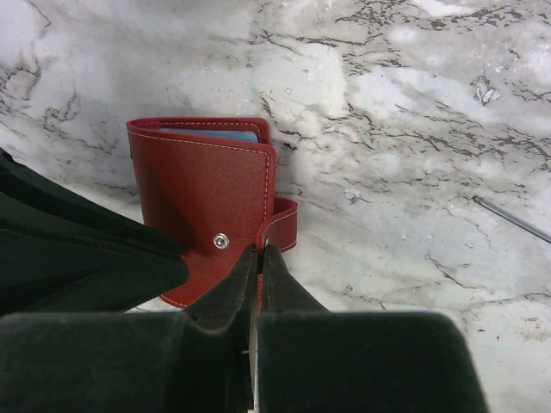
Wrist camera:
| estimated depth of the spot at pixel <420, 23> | 0.13 m |
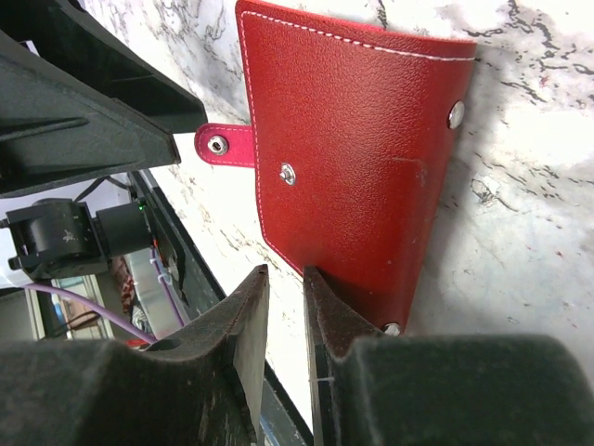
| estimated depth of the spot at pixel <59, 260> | 0.39 m |
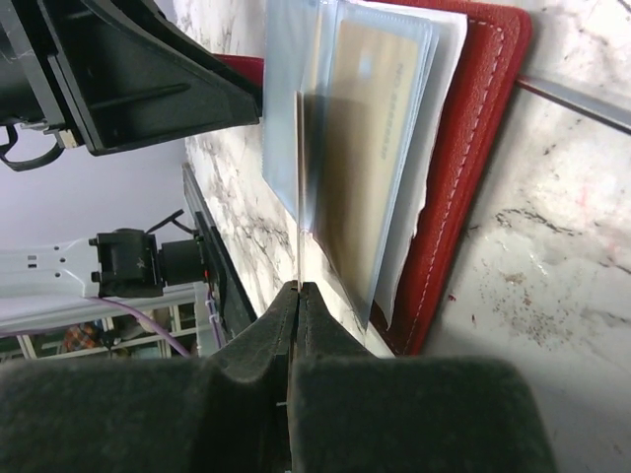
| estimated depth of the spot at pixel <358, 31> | 0.12 m |
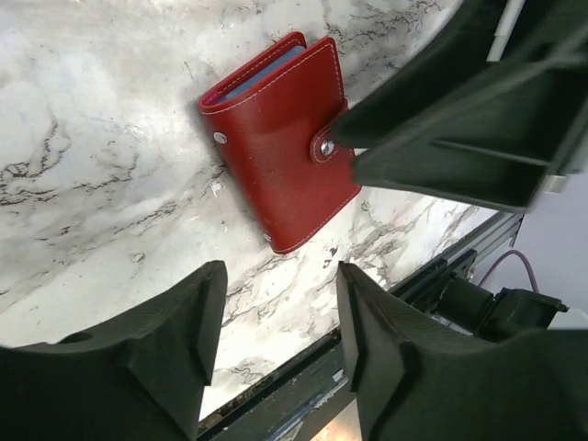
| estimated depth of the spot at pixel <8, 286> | 0.14 m |
